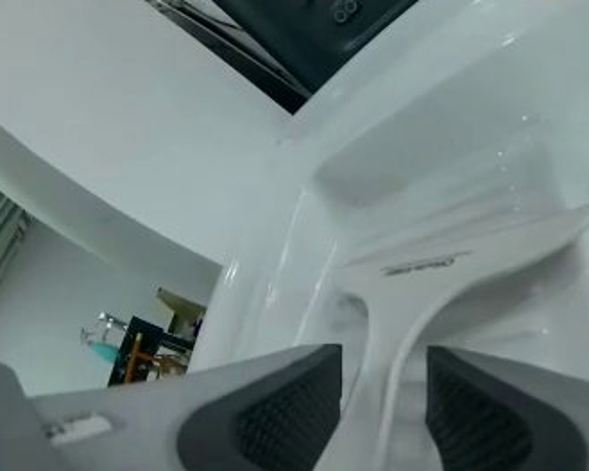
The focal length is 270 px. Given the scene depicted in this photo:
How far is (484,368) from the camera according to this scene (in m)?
0.070

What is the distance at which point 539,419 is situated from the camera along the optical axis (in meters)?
0.040

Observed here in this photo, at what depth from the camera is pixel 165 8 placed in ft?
2.358

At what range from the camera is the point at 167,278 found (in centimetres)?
35.0

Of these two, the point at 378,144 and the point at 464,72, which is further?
the point at 378,144

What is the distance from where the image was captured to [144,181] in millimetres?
239

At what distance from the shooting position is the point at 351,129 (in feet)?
0.706

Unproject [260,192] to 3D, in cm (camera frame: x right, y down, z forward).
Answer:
(-3.7, -4.5, 29.3)

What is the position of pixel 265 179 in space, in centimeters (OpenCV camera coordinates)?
(-3.3, -6.1, 30.5)

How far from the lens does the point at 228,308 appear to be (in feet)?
0.716

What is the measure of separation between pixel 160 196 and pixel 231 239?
0.247 feet

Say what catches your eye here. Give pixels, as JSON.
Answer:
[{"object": "squeegee", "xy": [425, 280]}]

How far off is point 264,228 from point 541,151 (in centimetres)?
22.2

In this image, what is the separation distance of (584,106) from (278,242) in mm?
244

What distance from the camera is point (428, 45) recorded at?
164mm

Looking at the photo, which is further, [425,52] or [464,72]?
[425,52]

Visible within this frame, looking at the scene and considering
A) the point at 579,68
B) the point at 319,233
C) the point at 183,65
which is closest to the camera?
the point at 579,68

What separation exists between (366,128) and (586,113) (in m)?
0.159
